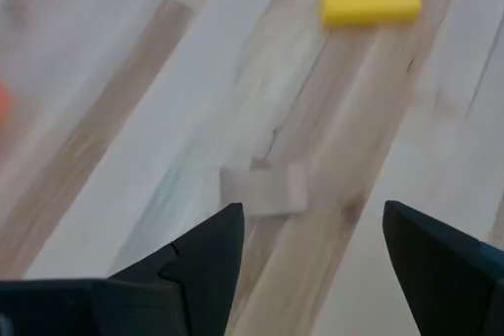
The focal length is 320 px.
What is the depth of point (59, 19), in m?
0.239
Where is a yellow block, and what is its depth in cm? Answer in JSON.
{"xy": [370, 3], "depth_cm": 24.1}
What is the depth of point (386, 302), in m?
0.207
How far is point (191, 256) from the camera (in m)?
0.068
